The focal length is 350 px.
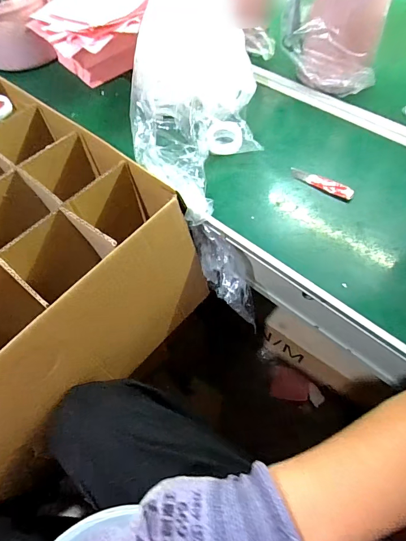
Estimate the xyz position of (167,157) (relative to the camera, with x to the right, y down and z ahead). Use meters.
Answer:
(-0.057, -0.181, 0.556)

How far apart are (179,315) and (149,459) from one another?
0.810ft

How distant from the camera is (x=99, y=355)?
49.6 centimetres

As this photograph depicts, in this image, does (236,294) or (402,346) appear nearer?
(402,346)

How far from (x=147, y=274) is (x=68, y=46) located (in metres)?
0.482

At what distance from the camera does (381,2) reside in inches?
23.65

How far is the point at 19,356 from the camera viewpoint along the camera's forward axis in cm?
39.4

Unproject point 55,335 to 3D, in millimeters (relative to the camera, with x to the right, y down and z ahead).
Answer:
(-178, 79, 421)

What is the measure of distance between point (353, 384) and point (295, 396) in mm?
230

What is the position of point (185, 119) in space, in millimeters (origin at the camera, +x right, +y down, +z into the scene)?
(-32, -269, 619)

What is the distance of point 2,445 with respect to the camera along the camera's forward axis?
44.6cm

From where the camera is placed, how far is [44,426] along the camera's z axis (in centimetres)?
47.3

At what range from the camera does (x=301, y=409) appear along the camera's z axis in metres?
1.127

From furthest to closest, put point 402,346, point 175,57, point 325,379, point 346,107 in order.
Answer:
1. point 325,379
2. point 346,107
3. point 175,57
4. point 402,346

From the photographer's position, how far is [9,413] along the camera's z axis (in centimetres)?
42.8

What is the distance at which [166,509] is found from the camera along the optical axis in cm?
21.0

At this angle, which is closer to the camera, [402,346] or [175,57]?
[402,346]

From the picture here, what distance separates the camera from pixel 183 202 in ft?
1.657

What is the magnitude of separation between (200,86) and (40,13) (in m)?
0.355

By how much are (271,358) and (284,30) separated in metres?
0.920

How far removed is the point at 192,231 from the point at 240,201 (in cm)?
9.4

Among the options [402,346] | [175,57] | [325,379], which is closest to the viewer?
[402,346]

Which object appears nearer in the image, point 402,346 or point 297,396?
point 402,346
